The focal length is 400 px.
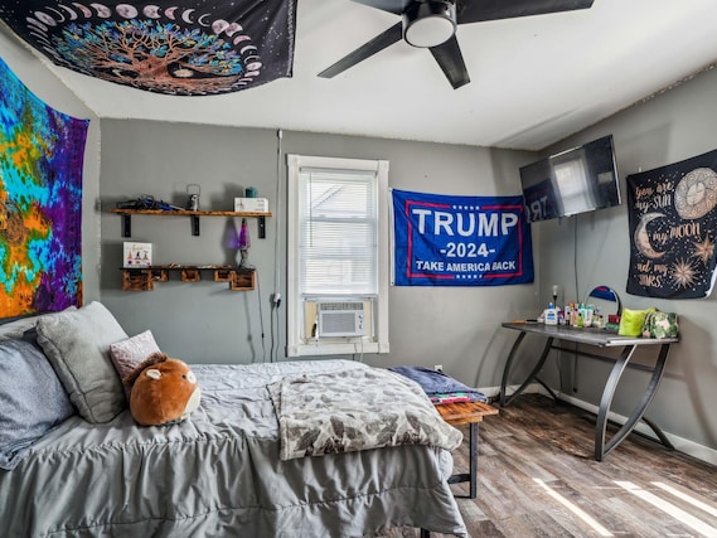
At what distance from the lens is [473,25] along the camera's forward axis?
2.03m

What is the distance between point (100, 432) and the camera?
5.02 feet

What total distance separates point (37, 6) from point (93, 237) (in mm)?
1769

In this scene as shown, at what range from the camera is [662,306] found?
2764 millimetres

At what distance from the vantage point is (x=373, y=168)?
361 cm

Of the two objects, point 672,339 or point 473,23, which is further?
point 672,339

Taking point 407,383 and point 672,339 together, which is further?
point 672,339

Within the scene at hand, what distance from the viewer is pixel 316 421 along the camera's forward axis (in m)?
1.60

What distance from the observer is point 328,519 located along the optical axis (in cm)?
153

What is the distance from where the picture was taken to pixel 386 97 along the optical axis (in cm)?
288

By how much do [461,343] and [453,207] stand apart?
130 centimetres

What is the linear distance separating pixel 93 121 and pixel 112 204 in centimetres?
64

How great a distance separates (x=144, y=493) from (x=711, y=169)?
3412mm

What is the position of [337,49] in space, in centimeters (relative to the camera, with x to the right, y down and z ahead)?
(-12, -126, 228)

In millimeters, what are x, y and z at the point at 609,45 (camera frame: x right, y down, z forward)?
(1416, -1258, 2226)

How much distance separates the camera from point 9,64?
2.08m

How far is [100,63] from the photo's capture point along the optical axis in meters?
2.11

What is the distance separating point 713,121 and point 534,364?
243cm

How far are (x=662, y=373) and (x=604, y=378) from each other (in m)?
0.72

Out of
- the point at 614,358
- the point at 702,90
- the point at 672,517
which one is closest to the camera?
the point at 672,517

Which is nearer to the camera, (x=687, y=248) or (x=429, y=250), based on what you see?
(x=687, y=248)

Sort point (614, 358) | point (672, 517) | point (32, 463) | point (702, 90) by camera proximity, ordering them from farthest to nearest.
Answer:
point (614, 358) > point (702, 90) > point (672, 517) > point (32, 463)

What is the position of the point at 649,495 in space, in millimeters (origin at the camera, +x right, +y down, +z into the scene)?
(1540, 1199, 2084)
